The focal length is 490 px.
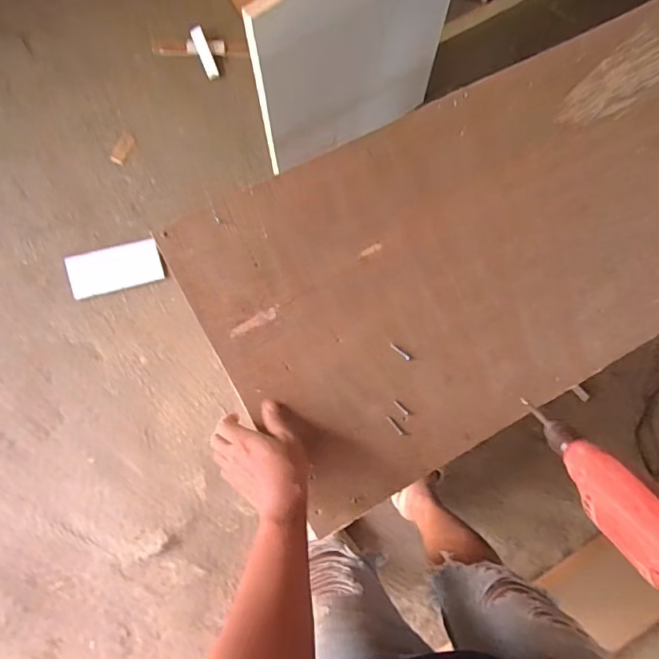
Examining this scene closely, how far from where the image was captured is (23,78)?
1239 mm

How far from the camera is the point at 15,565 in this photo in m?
1.174

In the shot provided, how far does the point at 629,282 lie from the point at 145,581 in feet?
4.026

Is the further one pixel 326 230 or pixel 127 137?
pixel 127 137

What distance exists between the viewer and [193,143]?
1.294 m

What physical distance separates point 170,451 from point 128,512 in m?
0.177

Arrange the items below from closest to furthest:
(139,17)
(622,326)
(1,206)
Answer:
1. (622,326)
2. (1,206)
3. (139,17)

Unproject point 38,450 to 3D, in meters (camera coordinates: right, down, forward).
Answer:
(-0.707, 0.295, 1.195)

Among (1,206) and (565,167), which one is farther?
(1,206)

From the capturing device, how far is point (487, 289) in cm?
71.9

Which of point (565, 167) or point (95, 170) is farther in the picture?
point (95, 170)

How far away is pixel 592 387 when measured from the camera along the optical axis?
1392mm

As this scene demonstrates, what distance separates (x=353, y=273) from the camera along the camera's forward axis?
0.693m

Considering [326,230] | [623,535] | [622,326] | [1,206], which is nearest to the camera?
[623,535]

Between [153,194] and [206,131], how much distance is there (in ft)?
0.731

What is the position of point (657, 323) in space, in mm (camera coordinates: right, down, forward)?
(523, -10, 784)

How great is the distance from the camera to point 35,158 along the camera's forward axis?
1200 millimetres

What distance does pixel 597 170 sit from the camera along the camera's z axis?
0.760m

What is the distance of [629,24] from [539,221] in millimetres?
391

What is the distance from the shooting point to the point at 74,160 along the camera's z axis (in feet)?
3.976

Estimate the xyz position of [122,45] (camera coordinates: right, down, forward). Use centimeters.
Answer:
(-54.3, -74.6, 128.9)

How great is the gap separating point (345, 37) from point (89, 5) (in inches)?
28.91

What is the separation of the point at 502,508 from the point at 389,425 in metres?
0.835
